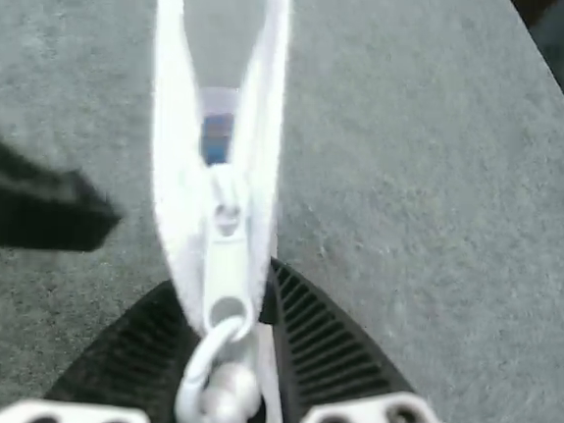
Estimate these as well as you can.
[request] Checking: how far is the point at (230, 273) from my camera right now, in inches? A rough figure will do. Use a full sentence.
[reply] Seen from the camera, the point at (230, 273) lies at a depth of 4 in.
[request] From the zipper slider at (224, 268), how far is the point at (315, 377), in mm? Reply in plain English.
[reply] Straight-line distance, the zipper slider at (224, 268) to the point at (315, 377): 34 mm.
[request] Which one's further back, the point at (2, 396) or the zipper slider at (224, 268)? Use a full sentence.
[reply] Of the point at (2, 396) and the zipper slider at (224, 268), the one with the larger depth is the point at (2, 396).
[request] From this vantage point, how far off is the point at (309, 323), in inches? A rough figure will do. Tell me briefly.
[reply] The point at (309, 323) is at a depth of 4 in.
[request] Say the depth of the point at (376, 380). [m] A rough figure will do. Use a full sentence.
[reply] The z-distance from the camera to the point at (376, 380) is 0.09 m.
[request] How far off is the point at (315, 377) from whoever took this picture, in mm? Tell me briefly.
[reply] The depth of the point at (315, 377) is 89 mm.
